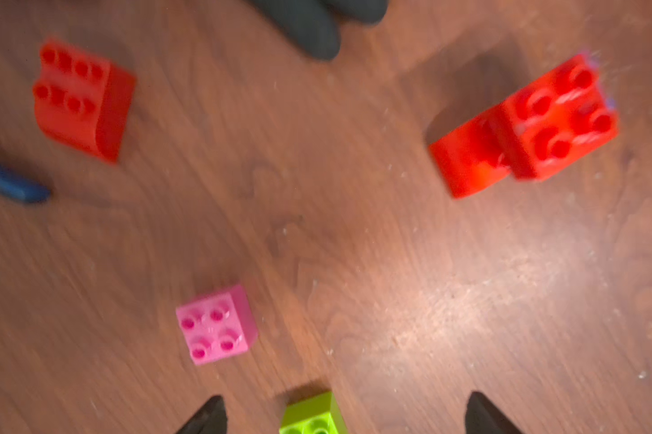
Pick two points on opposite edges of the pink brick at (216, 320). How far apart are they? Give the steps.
True span ≈ 3.3 cm
Edge pixels: (207, 295), (229, 356)
Span in pixels = √((229 - 207)² + (356 - 295)²) = 65 px
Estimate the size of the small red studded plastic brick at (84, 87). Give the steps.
True span ≈ 4.4 cm
Edge pixels: (64, 142), (96, 56)
Span in pixels = √((96 - 64)² + (142 - 56)²) = 92 px
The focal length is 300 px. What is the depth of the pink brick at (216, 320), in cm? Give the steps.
Distance = focal length · true span / span in pixels = 300 · 3.3 / 65 = 15.2 cm
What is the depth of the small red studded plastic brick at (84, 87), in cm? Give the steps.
Distance = focal length · true span / span in pixels = 300 · 4.4 / 92 = 14.3 cm
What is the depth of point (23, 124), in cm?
16.8
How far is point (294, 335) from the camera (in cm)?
18.5
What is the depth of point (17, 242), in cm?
17.9
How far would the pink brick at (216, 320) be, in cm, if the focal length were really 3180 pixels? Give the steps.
Distance = focal length · true span / span in pixels = 3180 · 3.3 / 65 = 161.4 cm
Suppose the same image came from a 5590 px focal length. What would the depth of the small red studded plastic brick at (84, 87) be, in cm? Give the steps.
Distance = focal length · true span / span in pixels = 5590 · 4.4 / 92 = 267.3 cm
